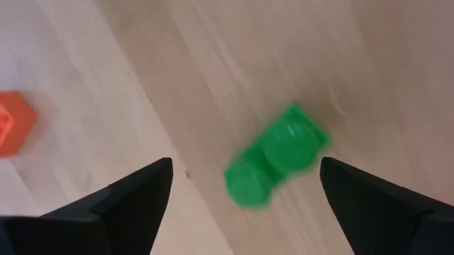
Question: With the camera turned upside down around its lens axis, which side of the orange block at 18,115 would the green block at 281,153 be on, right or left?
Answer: left

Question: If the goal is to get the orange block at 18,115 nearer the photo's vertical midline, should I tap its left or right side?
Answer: left

